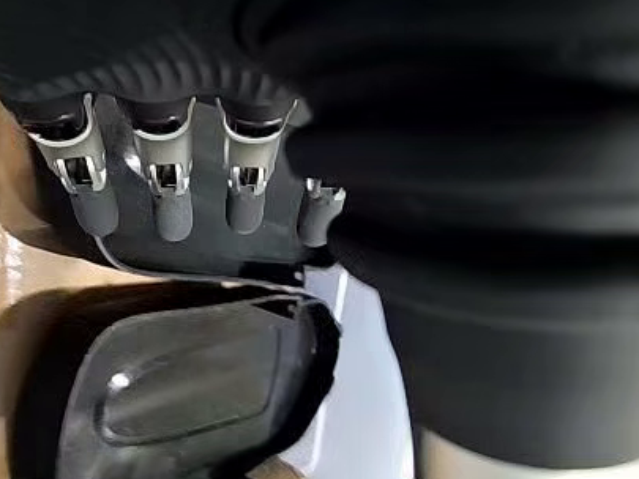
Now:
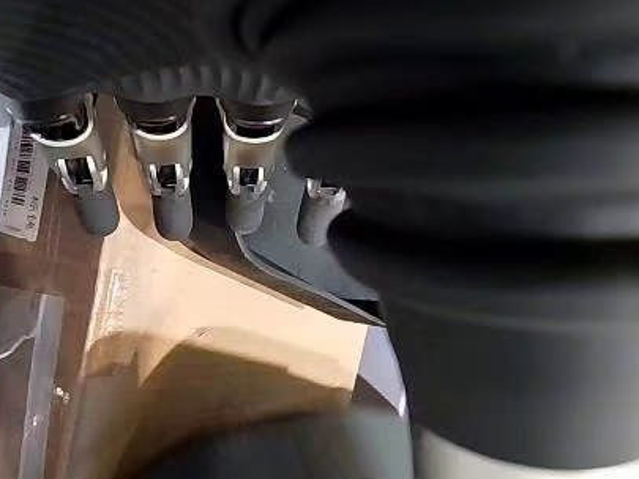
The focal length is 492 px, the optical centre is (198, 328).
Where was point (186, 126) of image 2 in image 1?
on the gripper
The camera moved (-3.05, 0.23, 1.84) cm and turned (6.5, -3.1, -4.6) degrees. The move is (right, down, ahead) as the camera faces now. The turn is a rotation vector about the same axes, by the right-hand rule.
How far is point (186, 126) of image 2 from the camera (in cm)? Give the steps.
In image 1: it moves with the camera, so can't triangulate
Depth by eye ≈ 13.5 cm
